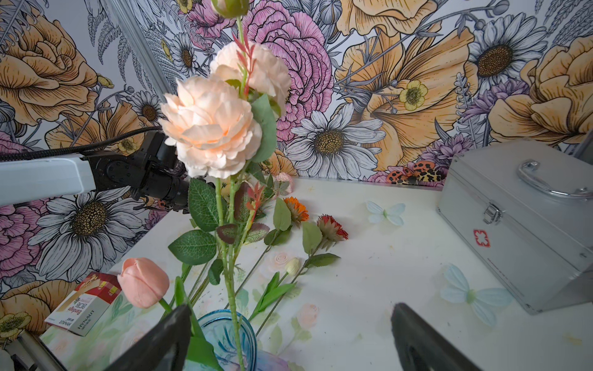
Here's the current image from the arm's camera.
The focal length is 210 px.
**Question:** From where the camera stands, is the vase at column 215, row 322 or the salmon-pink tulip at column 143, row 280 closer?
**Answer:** The salmon-pink tulip

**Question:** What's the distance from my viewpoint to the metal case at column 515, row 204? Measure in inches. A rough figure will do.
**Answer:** Approx. 13 inches

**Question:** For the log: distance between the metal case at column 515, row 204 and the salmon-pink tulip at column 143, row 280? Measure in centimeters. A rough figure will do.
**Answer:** Approx. 53 centimeters

